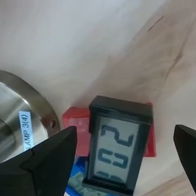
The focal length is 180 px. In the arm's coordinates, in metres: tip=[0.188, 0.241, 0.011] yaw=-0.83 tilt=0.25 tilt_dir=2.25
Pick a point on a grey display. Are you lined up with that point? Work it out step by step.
Grey display: pixel (114, 146)
Where the gripper would land: (128, 133)
Offset right in the image ~ -0.006 m
Offset up in the image ~ -0.005 m
Image right, in the arm's axes = (cos(yaw), sin(yaw)) = (cos(-0.83), sin(-0.83)) = (0.675, -0.738)
Image up, in the arm's axes = (-sin(yaw), cos(yaw)) = (0.738, 0.675)
Move = offset right * image right + offset up * image up = -0.006 * (0.675, -0.738) + (-0.005) * (0.738, 0.675) = (-0.008, 0.001) m
Target = tip + move = (0.188, 0.241) + (-0.008, 0.001) = (0.180, 0.242) m
Length of the move = sqrt((-0.008)**2 + 0.001**2) = 0.008 m
Lined up (within 0.02 m)? 0.008 < 0.02, so yes
